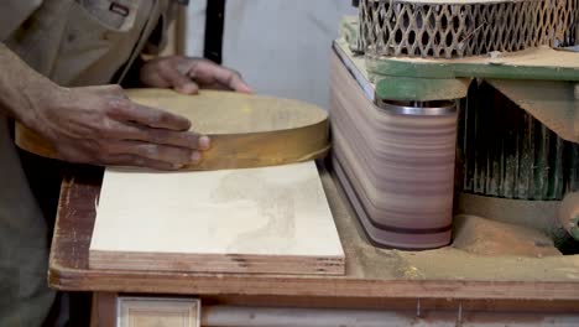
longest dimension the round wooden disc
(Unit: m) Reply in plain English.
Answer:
It's about 0.36 metres long.
